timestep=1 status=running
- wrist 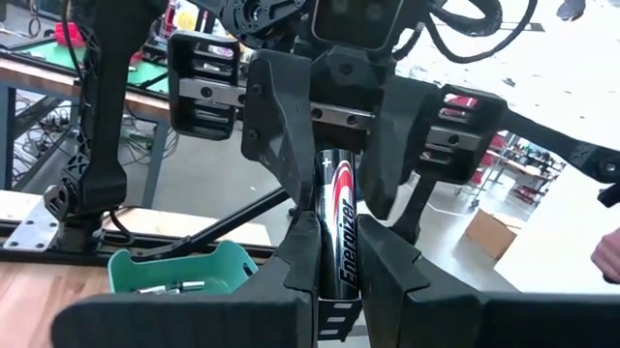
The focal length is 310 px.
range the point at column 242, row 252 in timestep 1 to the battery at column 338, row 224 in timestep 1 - 18.5 inches
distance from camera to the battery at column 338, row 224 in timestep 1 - 3.8 inches
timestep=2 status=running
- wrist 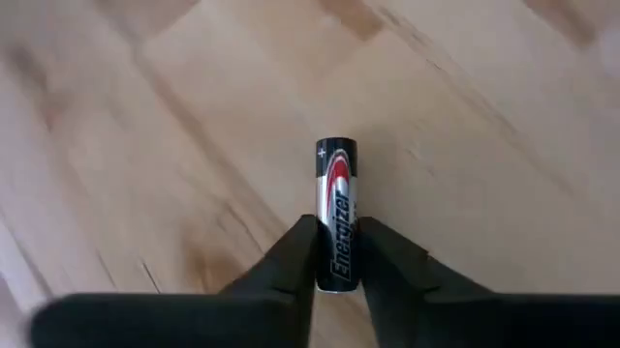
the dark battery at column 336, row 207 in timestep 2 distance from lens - 3.7 inches
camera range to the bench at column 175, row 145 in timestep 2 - 4.7 inches
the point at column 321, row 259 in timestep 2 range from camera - 3.6 inches
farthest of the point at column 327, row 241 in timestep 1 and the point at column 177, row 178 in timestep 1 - the point at column 177, row 178 in timestep 1
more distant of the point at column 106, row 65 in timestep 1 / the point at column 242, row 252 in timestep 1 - the point at column 242, row 252 in timestep 1
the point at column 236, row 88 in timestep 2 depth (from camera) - 4.7 inches
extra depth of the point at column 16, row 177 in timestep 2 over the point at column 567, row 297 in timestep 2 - 3.4 inches
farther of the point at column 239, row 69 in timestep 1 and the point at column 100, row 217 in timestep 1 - the point at column 100, row 217 in timestep 1
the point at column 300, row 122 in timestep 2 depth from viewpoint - 4.6 inches
